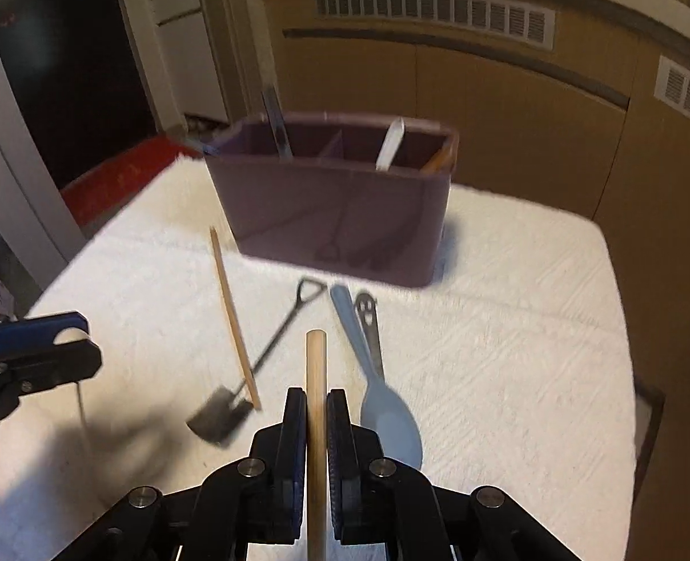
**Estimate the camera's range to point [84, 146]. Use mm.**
1686 millimetres

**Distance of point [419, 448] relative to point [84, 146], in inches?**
97.2 inches

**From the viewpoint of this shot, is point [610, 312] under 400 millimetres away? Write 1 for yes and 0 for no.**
1

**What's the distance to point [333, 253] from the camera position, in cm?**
27.4 centimetres

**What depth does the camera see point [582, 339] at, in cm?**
23.3 centimetres

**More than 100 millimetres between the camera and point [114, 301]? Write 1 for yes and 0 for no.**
1

